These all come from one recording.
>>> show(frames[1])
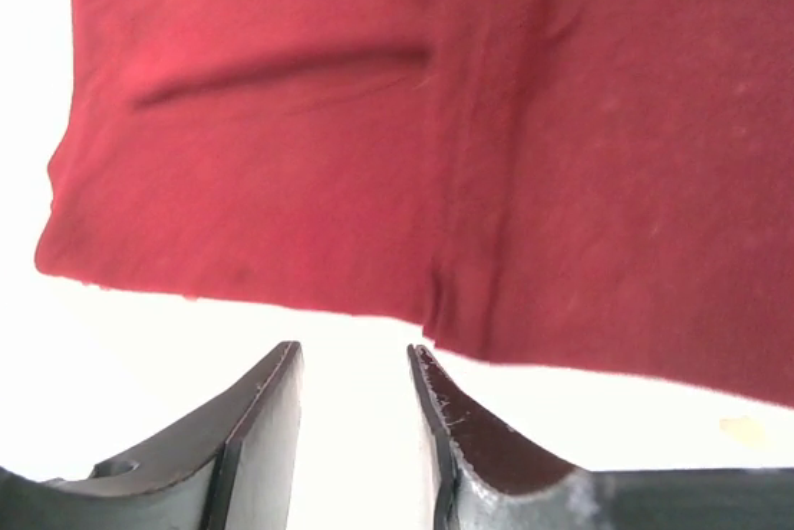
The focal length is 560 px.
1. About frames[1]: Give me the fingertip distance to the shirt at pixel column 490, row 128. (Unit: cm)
10
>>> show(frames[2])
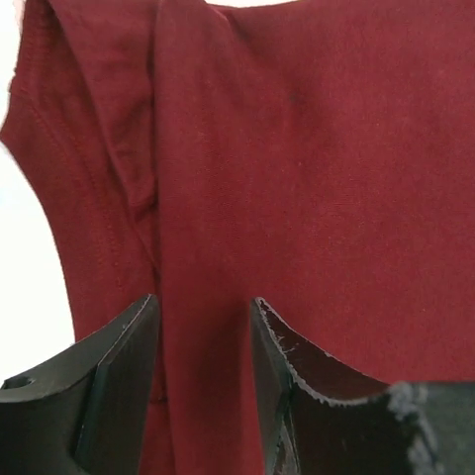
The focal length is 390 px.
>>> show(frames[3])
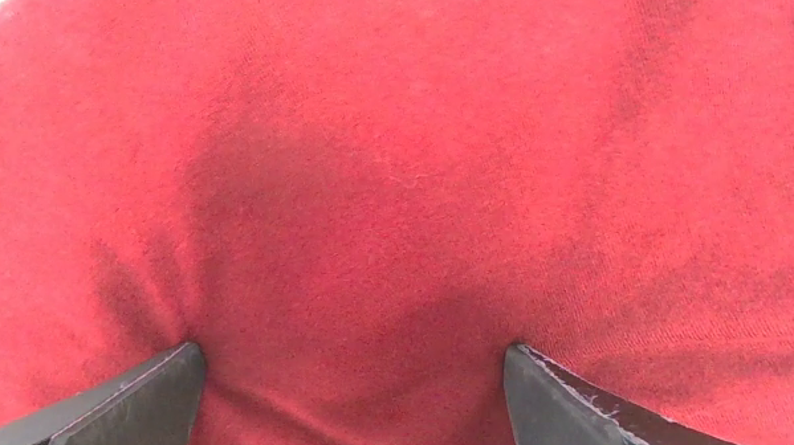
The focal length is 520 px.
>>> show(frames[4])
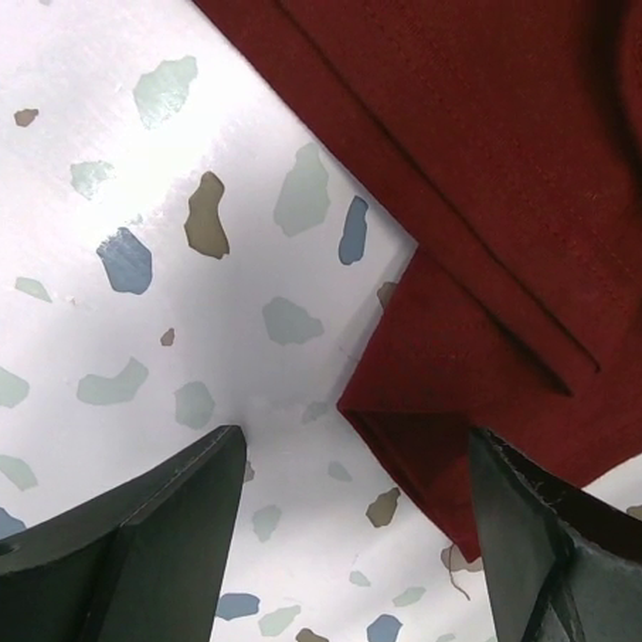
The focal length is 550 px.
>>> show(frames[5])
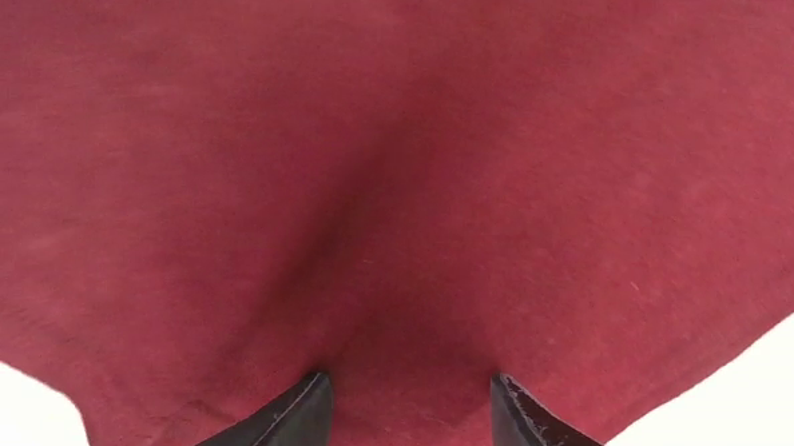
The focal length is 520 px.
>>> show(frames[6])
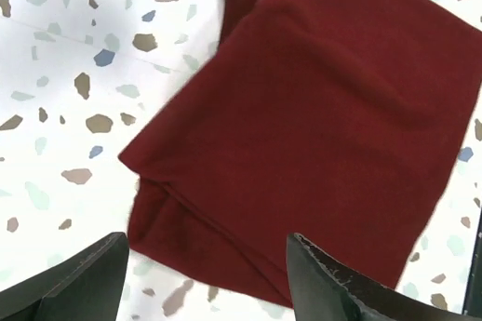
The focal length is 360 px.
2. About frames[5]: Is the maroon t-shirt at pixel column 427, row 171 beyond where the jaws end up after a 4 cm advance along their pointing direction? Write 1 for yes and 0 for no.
0
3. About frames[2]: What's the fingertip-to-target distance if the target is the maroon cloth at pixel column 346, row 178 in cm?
8
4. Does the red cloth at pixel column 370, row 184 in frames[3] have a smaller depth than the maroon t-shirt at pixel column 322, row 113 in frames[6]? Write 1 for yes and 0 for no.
1
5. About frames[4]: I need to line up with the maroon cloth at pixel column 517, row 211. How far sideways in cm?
right: 4
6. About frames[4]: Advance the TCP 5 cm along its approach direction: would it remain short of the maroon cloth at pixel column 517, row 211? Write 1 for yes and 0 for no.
0
